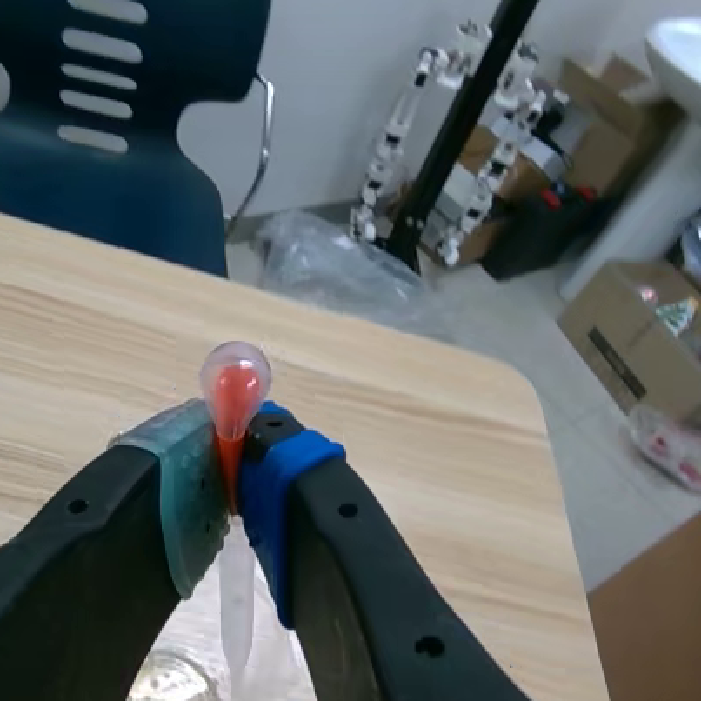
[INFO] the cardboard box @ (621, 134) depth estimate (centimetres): 187
